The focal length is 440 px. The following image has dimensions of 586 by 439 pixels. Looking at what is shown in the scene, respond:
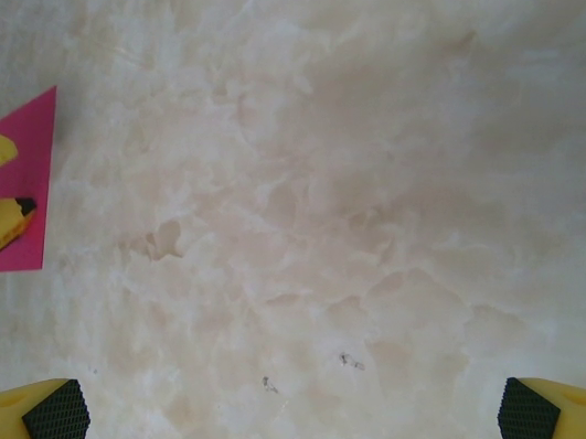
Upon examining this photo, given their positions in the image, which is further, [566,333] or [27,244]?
[27,244]

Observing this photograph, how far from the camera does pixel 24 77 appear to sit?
19.87 inches

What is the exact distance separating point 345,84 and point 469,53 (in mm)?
62

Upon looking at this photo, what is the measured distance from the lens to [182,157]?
0.304 m

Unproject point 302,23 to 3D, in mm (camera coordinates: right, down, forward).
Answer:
(6, -112, 252)

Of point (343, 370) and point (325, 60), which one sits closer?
point (343, 370)

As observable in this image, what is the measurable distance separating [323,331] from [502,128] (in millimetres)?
123

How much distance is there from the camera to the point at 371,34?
0.224 meters

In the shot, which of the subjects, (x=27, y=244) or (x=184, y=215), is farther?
(x=27, y=244)

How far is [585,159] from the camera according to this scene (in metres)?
0.159

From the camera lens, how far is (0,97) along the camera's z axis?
546 millimetres

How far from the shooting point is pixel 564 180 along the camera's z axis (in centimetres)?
16.2

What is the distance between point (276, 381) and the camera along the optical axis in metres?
0.230

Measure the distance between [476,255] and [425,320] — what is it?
0.035 m

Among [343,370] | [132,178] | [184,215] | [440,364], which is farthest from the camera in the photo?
[132,178]

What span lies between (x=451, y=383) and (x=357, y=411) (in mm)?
48

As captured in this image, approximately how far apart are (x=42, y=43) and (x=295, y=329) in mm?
457

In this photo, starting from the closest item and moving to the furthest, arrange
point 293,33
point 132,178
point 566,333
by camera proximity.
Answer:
1. point 566,333
2. point 293,33
3. point 132,178

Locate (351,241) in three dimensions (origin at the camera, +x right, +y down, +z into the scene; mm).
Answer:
(29, 11, 214)

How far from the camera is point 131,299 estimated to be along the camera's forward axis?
1.049 ft

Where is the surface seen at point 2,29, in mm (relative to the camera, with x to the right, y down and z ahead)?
(-382, -250, 573)

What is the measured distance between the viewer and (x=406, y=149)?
20.3 cm

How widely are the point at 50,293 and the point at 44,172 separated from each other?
0.416 ft
